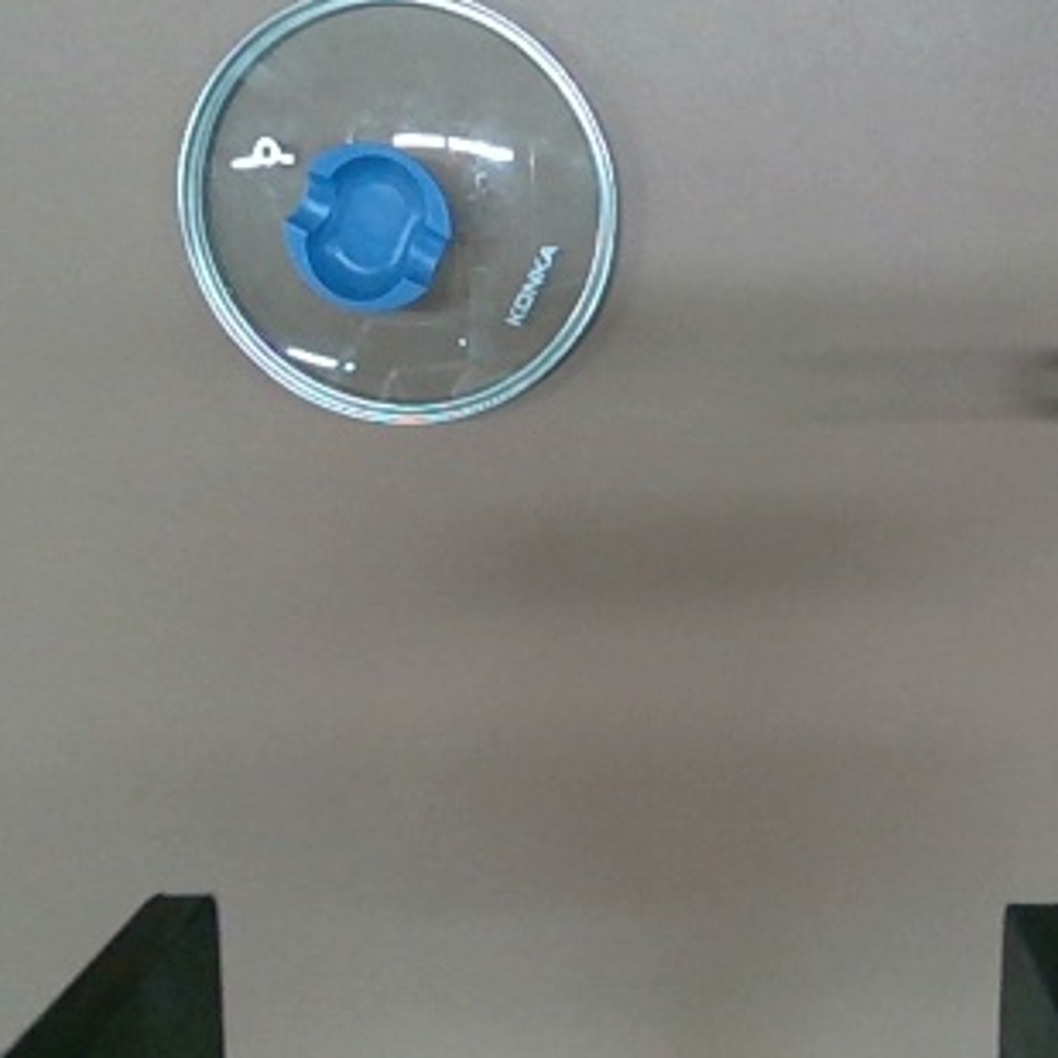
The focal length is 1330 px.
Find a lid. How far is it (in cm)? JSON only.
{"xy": [398, 179], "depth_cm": 47.9}
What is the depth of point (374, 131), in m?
0.515
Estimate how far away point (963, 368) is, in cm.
54.3
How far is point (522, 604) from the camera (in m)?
0.572
